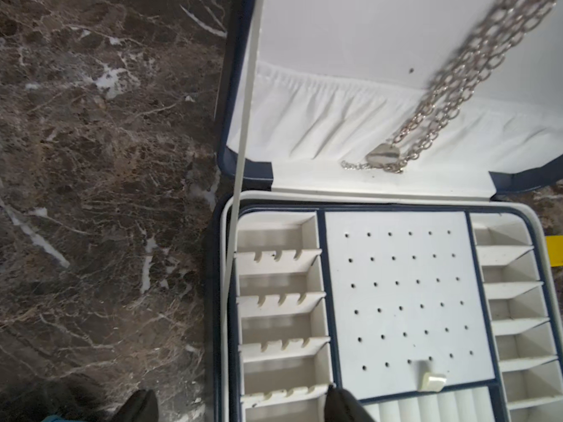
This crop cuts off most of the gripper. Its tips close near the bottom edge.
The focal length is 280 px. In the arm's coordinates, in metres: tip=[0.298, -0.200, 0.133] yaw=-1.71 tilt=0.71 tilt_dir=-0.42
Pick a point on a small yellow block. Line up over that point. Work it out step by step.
Small yellow block: pixel (560, 246)
Going straight down, the gripper lands at: (216, 367)
Gap right in the image ≈ 0.354 m
Gap up in the image ≈ 0.082 m
Image right, in the arm's axes = (cos(yaw), sin(yaw)) = (cos(-1.71), sin(-1.71)) = (-0.139, -0.990)
Image up, in the arm's axes = (-sin(yaw), cos(yaw)) = (0.990, -0.139)
Move = gap right × image right + gap up × image up = 0.354 × (-0.139, -0.990) + 0.082 × (0.990, -0.139) = (0.032, -0.362) m
Goal = tip + move = (0.298, -0.200) + (0.032, -0.362) = (0.330, -0.562) m
Length of the move = √(0.032² + (-0.362)²) = 0.363 m
Lined up to begin with (within 0.02 m)? 0.363 ≥ 0.02, so no
